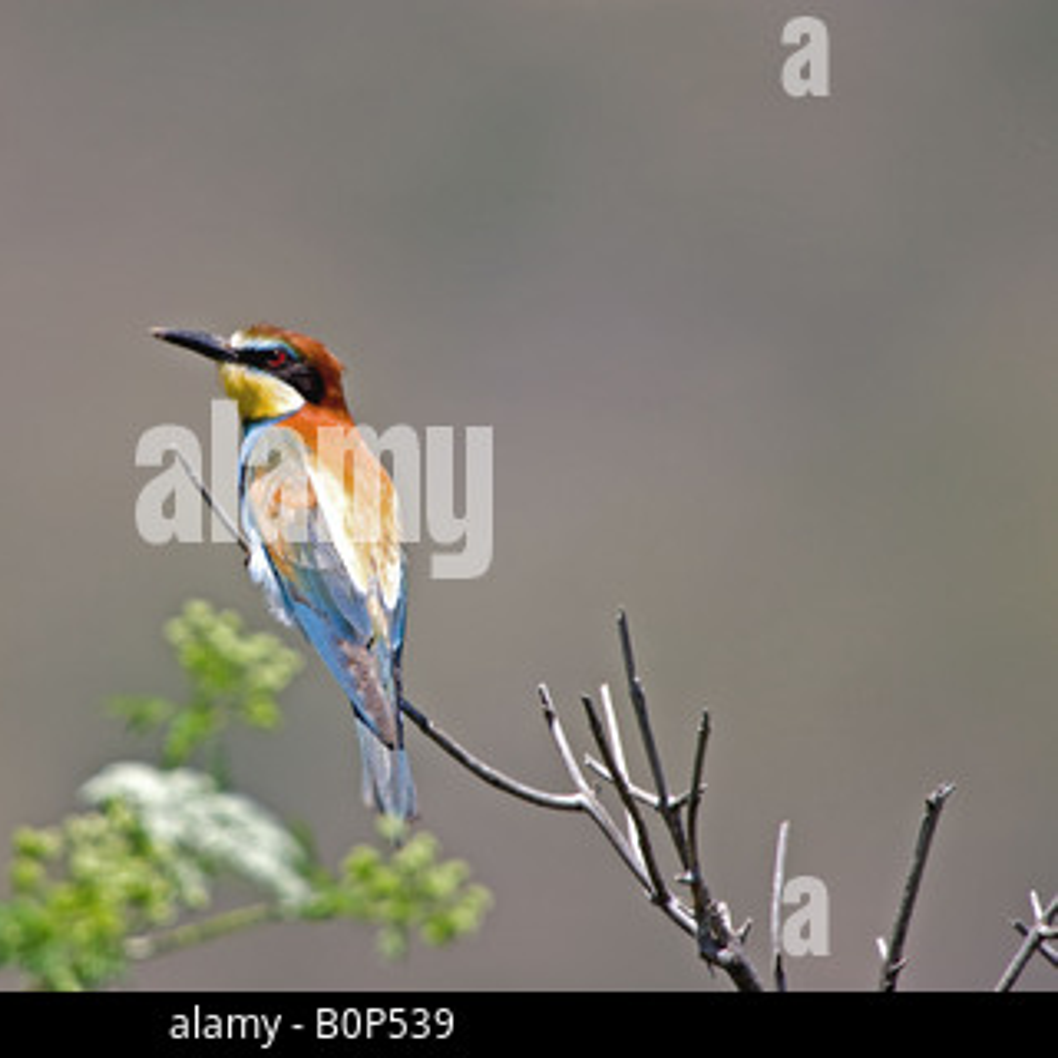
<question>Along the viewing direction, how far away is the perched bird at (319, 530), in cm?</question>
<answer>132.6 cm.</answer>
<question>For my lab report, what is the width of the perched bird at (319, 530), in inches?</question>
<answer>2.5 in.</answer>
